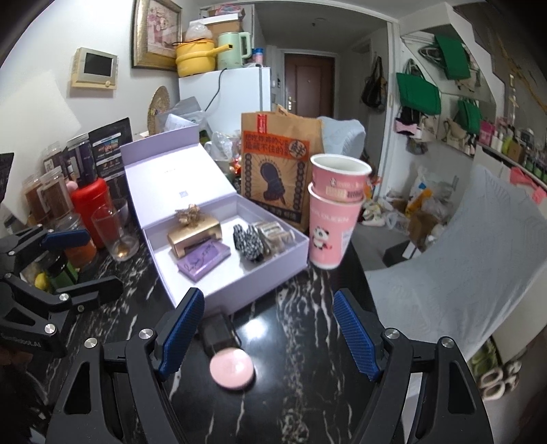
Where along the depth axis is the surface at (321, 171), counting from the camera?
25.7 cm
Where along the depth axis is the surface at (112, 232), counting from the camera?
32.0 cm
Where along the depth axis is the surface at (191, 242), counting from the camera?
37.2 cm
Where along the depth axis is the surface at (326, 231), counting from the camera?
30.0 cm
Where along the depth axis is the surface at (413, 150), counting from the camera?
156.2 cm
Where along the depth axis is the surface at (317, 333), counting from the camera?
25.4 cm
